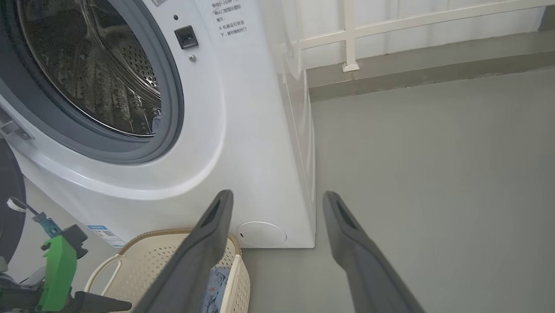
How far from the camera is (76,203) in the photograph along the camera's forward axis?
46.4 cm

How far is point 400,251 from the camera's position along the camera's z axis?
435 mm

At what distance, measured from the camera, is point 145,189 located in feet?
1.395

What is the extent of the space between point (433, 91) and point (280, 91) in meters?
0.869

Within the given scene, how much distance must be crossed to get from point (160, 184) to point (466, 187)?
2.147 ft

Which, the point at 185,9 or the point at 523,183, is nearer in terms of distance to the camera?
the point at 185,9

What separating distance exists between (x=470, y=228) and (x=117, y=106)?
818 millimetres

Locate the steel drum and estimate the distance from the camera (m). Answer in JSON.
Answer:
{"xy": [95, 67], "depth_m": 0.526}

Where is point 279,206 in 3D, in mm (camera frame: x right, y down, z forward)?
(4, 86, 387)

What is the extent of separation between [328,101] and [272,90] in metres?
0.718

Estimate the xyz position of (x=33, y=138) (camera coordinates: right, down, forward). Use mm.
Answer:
(-437, -33, 372)

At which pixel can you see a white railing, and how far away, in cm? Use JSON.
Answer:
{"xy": [350, 34], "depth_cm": 82.8}

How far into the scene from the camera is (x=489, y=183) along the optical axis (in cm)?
50.4

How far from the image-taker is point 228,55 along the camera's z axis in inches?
9.31

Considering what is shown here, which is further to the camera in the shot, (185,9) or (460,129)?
(460,129)

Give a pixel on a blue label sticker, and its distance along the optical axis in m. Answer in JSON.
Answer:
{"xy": [102, 232], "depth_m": 0.536}

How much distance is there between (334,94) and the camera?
910mm

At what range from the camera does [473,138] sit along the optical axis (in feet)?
2.061

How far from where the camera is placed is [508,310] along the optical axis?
1.062ft

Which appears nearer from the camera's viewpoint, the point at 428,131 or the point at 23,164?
the point at 23,164
